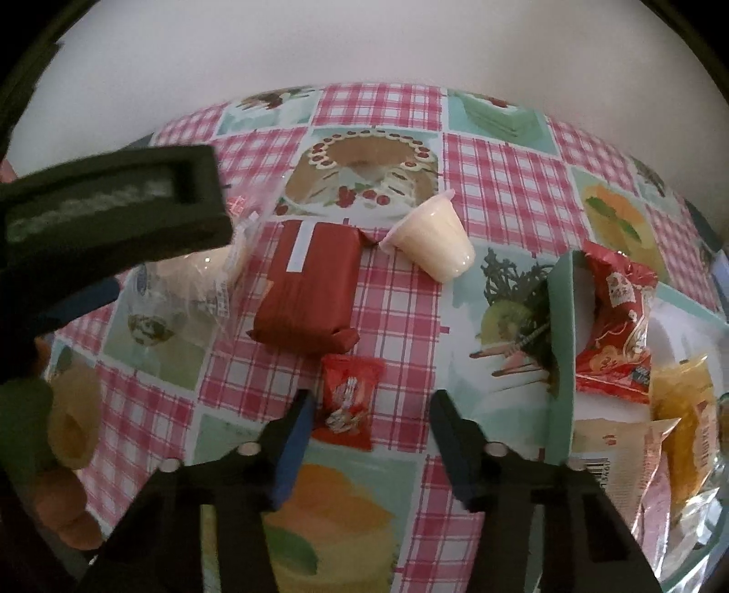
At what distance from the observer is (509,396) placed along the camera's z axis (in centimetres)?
12.5

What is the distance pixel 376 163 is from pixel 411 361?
152 mm

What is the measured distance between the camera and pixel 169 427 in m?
0.123

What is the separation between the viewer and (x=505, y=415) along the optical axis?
4.78 inches

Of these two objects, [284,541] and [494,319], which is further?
[494,319]

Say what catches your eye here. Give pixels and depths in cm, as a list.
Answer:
- small candy wrapper (348, 402): 11.7 cm
- jelly cup (433, 241): 12.8 cm

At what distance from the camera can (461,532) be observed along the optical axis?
0.327 feet

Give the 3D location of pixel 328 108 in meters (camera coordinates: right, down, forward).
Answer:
(-0.040, -0.211, 0.217)

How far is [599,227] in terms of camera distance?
166mm

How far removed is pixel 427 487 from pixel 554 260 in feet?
0.514

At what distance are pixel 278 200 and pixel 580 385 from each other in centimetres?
22.3

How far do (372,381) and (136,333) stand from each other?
169 millimetres

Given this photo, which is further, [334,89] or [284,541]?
[334,89]

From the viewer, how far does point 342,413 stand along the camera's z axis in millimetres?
116

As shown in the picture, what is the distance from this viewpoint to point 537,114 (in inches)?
8.02

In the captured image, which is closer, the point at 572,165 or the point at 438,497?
the point at 438,497

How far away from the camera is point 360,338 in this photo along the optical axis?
14.0 cm

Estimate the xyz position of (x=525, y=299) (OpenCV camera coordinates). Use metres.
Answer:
(0.090, -0.013, 0.145)
